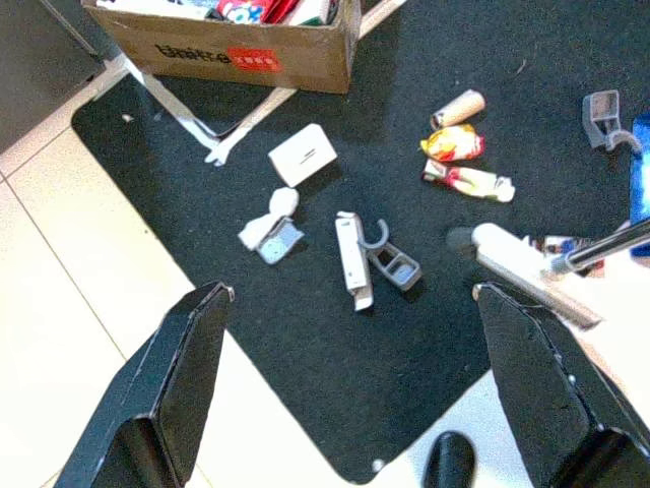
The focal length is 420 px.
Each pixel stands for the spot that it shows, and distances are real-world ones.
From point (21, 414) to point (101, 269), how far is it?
30.2 cm

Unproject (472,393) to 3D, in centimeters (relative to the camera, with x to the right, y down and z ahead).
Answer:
(23.9, 24.1, 66.6)

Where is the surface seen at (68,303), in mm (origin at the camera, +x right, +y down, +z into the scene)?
(-505, 112, 803)

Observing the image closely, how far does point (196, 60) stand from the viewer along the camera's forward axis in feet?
2.585

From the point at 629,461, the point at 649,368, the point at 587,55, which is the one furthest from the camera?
the point at 587,55

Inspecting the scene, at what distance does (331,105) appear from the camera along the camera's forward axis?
2.632 feet

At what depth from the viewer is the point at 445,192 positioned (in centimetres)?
73.4

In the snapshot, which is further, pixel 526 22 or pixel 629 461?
pixel 526 22

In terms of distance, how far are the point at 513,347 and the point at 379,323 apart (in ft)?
2.047

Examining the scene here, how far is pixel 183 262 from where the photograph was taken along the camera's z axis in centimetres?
77.8

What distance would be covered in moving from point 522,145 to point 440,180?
0.547 feet

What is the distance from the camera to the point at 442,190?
2.413 ft

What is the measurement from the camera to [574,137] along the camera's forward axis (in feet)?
2.388

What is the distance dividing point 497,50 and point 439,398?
0.653 meters

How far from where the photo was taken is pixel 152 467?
0.232ft

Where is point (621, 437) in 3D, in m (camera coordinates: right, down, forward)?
(0.046, 0.030, 0.063)

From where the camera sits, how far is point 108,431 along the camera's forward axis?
0.064 m

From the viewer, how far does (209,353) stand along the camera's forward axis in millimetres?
94

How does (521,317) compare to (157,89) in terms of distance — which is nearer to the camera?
(521,317)

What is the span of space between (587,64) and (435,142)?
339mm

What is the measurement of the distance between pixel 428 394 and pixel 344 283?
23.0 cm

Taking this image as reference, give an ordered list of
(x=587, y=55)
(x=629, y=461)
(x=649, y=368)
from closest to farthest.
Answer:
(x=629, y=461) → (x=649, y=368) → (x=587, y=55)
